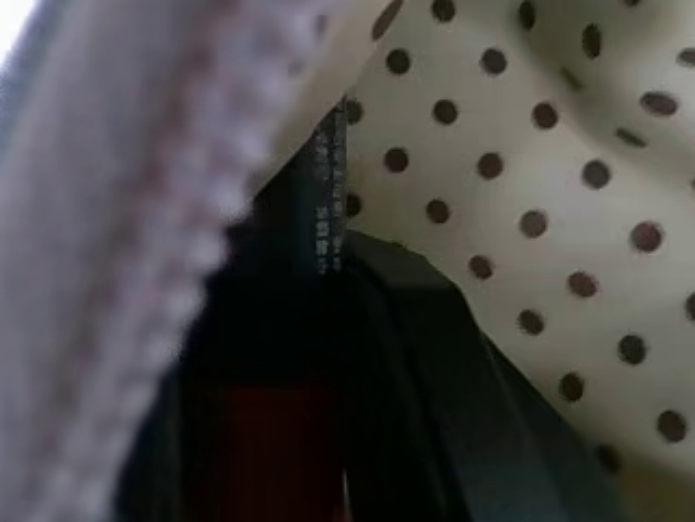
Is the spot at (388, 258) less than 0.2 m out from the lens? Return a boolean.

True

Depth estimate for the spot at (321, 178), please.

8.4 cm from the camera.

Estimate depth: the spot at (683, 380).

10.0 cm from the camera.

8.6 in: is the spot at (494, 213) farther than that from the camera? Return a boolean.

False

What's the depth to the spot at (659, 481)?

It's 10.1 cm away.

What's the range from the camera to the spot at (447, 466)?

Close to 6.4 cm.

